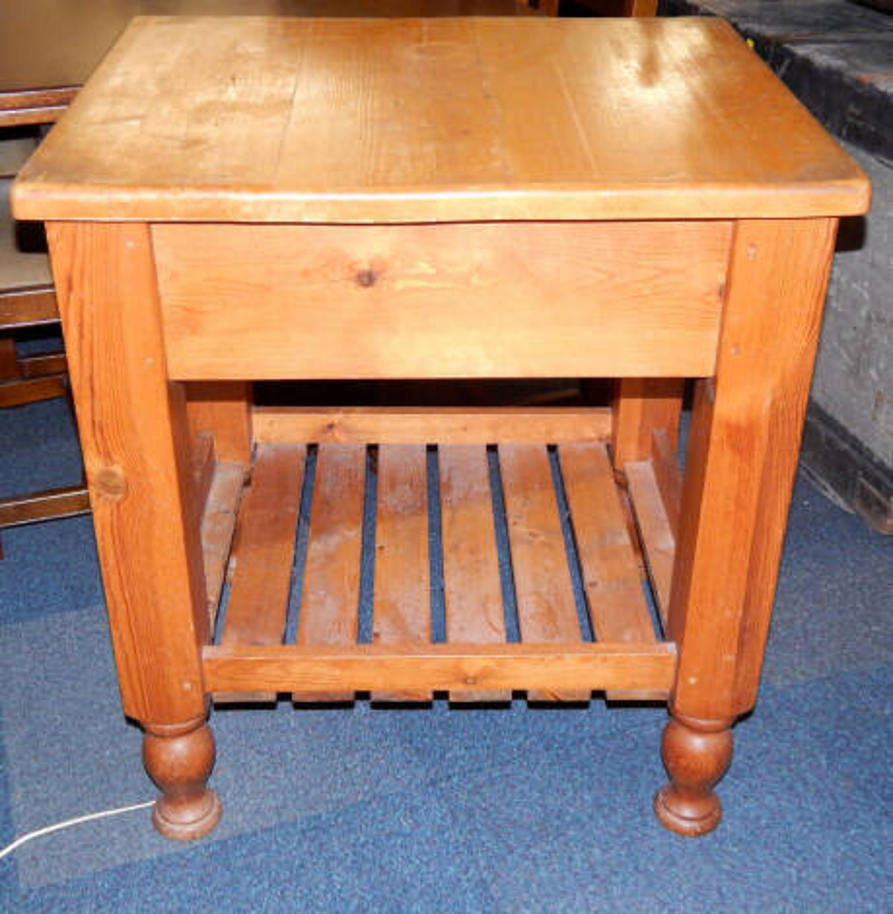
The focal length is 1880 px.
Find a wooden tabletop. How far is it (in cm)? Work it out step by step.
Pixel: (434, 123)
Opposite edges: (55, 129), (849, 158)
Apparent size = sqrt((849 - 55)^2 + (158 - 129)^2) = 795 px
Actual size: about 68.7 cm
Distance = focal length * actual size / apparent size = 1880 * 68.7 / 795 = 162.5 cm
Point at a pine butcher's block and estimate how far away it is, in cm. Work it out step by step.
Pixel: (440, 286)
Opposite edges: (67, 345), (808, 386)
Apparent size = sqrt((808 - 67)^2 + (386 - 345)^2) = 742 px
Actual size: about 66.4 cm
Distance = focal length * actual size / apparent size = 1880 * 66.4 / 742 = 168.2 cm
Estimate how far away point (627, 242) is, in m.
1.557
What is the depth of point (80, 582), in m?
2.269
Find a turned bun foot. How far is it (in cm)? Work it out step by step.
Pixel: (693, 774)
Opposite edges: (683, 835), (701, 720)
Apparent size = sqrt((701 - 683)^2 + (835 - 720)^2) = 116 px
Actual size: about 11.4 cm
Distance = focal length * actual size / apparent size = 1880 * 11.4 / 116 = 184.8 cm
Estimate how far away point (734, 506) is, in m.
1.683
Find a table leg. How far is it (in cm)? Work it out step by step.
Pixel: (141, 504)
Opposite edges: (100, 224), (193, 837)
Apparent size = sqrt((193 - 100)^2 + (837 - 224)^2) = 620 px
Actual size: about 54.8 cm
Distance = focal length * actual size / apparent size = 1880 * 54.8 / 620 = 166.2 cm
